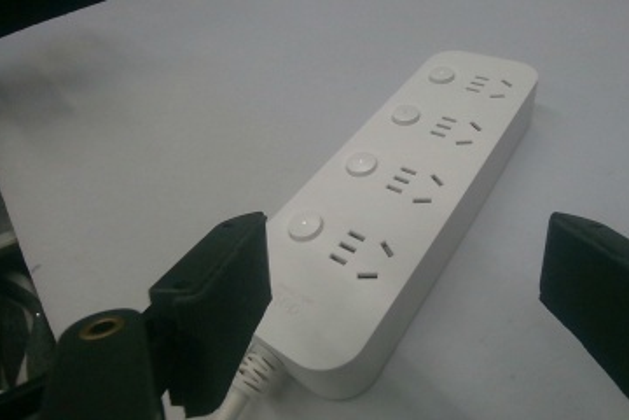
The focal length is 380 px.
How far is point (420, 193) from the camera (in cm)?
16.4
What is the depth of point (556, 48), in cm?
28.9
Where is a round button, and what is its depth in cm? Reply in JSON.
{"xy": [304, 224], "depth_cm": 16.0}
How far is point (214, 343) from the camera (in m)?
0.07
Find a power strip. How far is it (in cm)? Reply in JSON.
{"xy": [367, 231], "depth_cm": 15.4}
